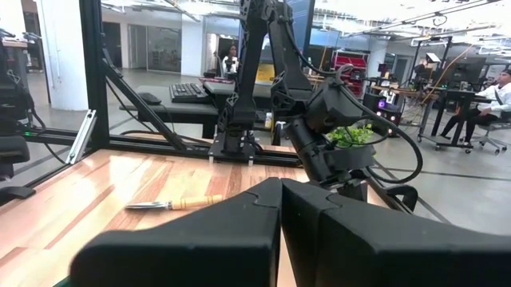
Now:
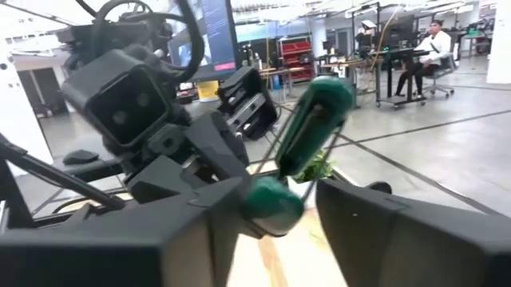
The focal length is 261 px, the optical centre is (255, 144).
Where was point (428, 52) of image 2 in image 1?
[490, 100]
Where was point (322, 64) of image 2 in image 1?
[372, 86]
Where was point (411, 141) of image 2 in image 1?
[443, 184]
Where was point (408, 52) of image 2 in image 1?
[467, 95]
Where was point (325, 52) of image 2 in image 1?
[378, 74]
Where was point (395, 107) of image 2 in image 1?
[436, 147]
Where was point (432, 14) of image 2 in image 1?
[506, 64]
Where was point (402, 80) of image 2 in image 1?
[451, 122]
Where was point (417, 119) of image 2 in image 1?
[458, 165]
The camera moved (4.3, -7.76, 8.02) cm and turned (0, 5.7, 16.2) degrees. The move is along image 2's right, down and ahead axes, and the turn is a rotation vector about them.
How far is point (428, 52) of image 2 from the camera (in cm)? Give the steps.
In image 1: (490, 100)
Lens distortion: small
With the camera's turn undone = (490, 100) rotated by (0, -5.7, -16.2) degrees = (428, 48)
Disparity in y = 48 - 52 = -4 px, too small to triangulate
Estimated depth ≈ 379.7 cm
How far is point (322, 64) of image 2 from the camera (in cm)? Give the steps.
In image 1: (372, 86)
Lens distortion: small
With the camera's turn undone = (372, 86) rotated by (0, -5.7, -16.2) degrees = (323, 62)
Disparity in y = 62 - 64 = -2 px, too small to triangulate
Estimated depth ≈ 476.9 cm
